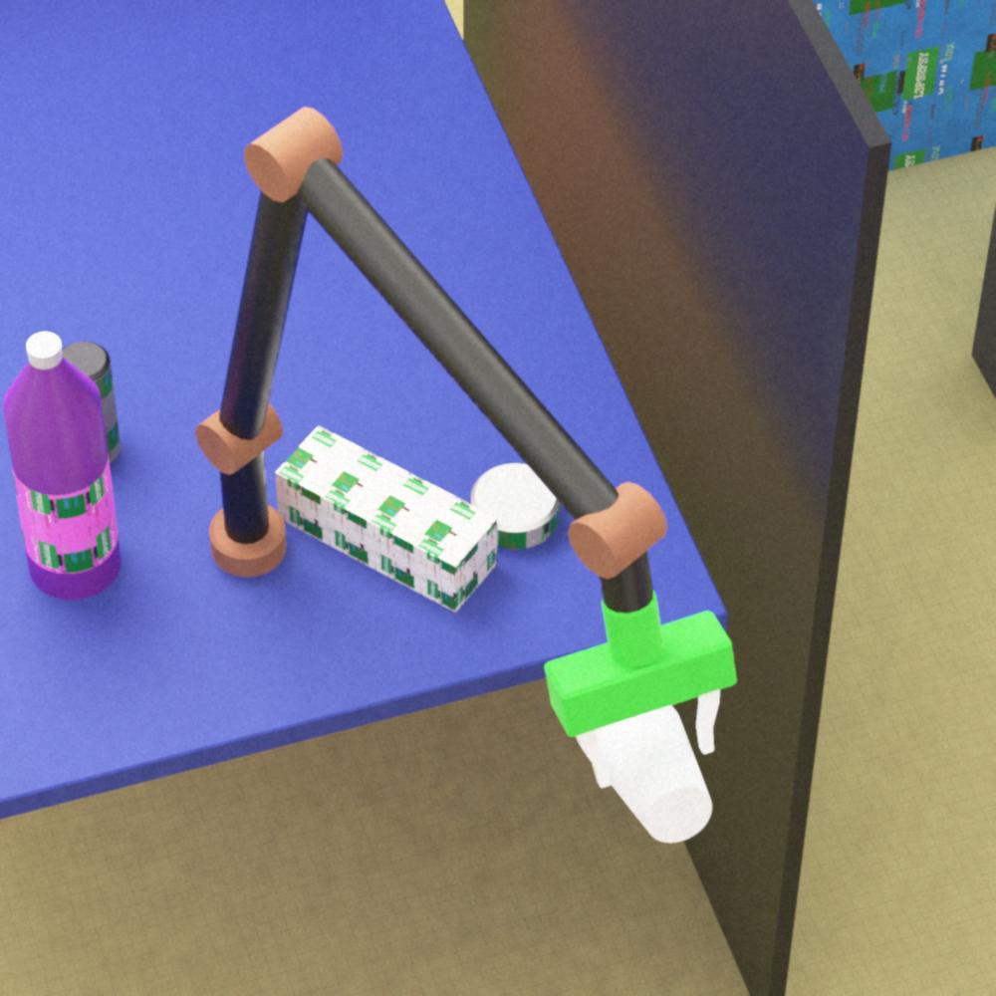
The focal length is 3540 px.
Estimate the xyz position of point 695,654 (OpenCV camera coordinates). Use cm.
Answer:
(16.4, 13.0, 293.0)

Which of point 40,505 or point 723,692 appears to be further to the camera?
point 723,692

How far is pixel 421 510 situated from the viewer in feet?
10.891

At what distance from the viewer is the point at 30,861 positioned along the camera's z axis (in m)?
4.084

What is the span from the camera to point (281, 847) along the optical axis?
4.098 meters

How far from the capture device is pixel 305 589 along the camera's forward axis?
3.348 metres

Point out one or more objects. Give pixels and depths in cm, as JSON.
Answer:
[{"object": "cup", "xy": [656, 774], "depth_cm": 297.8}, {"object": "box", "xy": [386, 518], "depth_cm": 331.3}]

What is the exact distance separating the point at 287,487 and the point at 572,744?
3.071 feet

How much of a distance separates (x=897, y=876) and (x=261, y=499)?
3.673ft

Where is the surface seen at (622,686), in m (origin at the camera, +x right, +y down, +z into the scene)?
(0.103, 0.156, 2.922)

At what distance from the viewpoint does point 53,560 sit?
329.5 cm

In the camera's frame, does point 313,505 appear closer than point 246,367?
No

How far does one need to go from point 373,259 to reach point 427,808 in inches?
55.04

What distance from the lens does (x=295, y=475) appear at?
10.978 ft

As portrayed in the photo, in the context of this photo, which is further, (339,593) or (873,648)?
(873,648)

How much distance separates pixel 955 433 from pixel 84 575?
5.065 feet

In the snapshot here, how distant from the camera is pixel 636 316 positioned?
3.735 metres

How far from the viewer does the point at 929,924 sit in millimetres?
4033
